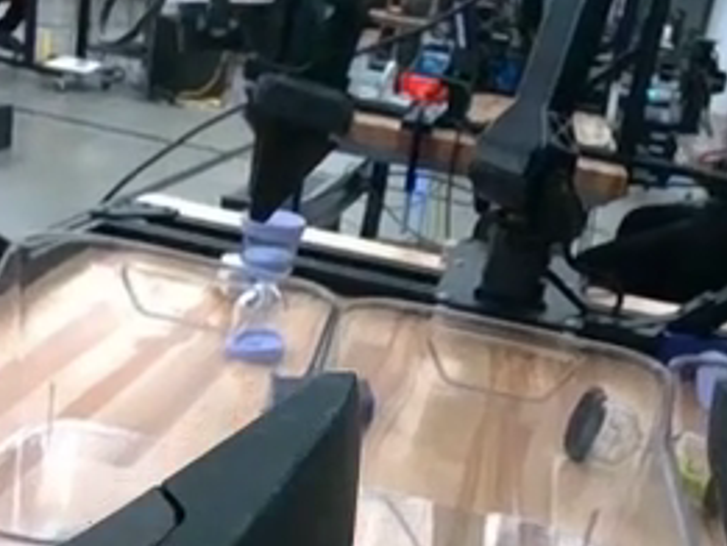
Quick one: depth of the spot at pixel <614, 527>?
The spot at pixel <614, 527> sits about 0.474 m away.
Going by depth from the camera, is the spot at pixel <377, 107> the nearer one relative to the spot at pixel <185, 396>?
no
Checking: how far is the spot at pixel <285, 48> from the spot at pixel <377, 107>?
About 1.359 m, straight-line.
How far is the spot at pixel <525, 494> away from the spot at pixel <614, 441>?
About 0.100 m, straight-line.
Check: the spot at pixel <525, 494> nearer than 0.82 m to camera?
yes
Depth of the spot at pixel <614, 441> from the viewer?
0.567 m.
